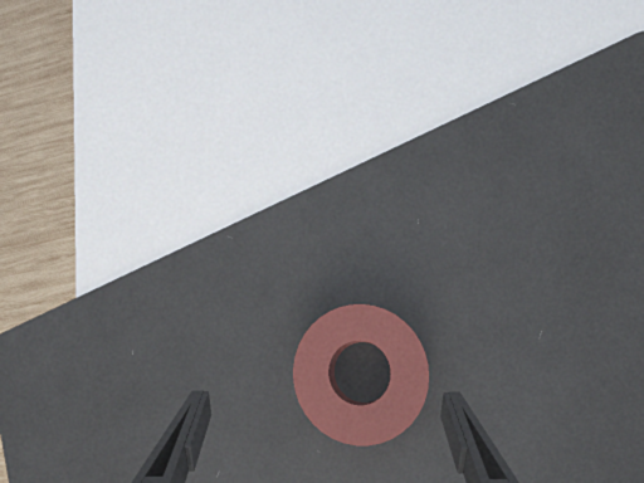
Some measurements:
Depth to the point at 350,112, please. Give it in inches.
12
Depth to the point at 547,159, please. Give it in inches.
10
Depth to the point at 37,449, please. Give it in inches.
11
